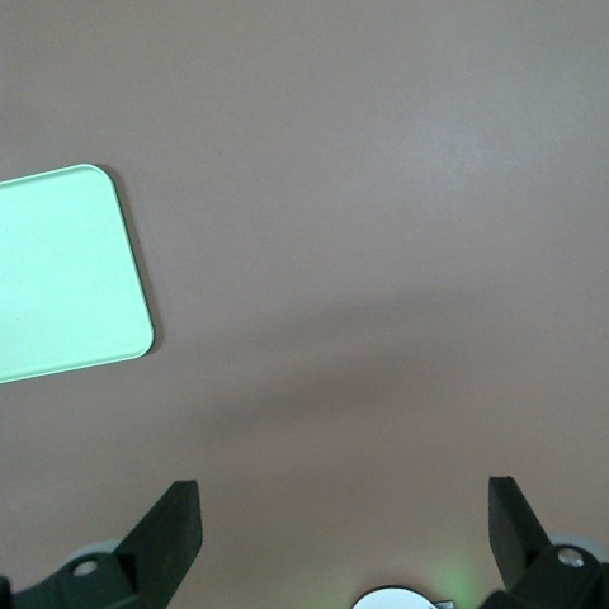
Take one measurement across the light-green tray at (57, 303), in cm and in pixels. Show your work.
Actual span ≈ 27.0 cm
Edges: (27, 177), (63, 370)
Span in the image = √((63 - 27)² + (370 - 177)²) = 196 px
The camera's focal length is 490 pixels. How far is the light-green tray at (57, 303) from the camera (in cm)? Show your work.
Depth = focal length × actual span / span in the image = 490 × 27.0 / 196 = 67.5 cm
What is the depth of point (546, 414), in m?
0.671
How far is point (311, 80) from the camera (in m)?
0.609
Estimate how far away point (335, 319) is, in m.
0.664
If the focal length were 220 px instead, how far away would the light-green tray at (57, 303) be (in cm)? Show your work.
Depth = focal length × actual span / span in the image = 220 × 27.0 / 196 = 30.3 cm
